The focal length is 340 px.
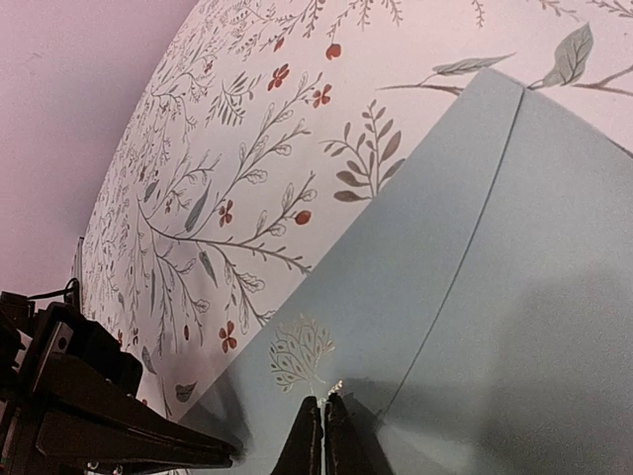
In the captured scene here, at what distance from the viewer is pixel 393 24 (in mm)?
121

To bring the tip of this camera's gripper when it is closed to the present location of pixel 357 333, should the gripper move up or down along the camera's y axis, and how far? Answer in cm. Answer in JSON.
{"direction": "up", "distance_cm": 2.2}

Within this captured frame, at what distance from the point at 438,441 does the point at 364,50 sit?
0.145 metres

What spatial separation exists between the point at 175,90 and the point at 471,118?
31.6cm

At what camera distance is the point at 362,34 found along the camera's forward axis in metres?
0.133

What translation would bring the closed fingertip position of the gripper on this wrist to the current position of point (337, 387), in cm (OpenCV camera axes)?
(0.5, -0.4, 0.6)

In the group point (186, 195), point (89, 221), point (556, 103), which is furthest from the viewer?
point (89, 221)

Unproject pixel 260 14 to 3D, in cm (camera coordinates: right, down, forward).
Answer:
(-4.4, -16.9, 21.8)

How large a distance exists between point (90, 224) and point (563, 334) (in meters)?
0.621

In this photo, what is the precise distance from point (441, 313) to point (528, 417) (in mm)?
36

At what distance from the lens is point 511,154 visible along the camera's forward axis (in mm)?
80

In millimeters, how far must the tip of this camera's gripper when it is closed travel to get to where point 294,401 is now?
19

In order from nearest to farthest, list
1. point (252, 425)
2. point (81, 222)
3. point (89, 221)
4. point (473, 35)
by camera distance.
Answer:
point (473, 35) < point (252, 425) < point (89, 221) < point (81, 222)

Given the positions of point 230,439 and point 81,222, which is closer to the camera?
point 230,439

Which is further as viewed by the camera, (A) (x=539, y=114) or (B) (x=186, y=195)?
(B) (x=186, y=195)

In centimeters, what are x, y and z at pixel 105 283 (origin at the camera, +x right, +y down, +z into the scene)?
(-23.7, 5.4, 32.3)

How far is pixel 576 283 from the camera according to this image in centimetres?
6.2

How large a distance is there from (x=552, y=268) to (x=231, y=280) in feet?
0.420

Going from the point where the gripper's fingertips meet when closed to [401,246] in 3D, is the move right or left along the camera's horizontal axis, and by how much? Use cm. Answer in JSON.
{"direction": "right", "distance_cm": 2.3}

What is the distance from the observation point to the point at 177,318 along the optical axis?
0.182m

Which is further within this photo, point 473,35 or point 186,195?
point 186,195

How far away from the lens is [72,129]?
44.6 centimetres

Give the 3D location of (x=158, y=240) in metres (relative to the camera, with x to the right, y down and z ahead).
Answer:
(-0.116, 0.004, 0.227)

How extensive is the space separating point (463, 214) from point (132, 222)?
301 mm

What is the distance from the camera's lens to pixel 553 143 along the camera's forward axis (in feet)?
0.235

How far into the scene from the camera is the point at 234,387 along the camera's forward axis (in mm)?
131

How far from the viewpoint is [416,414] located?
0.080 meters
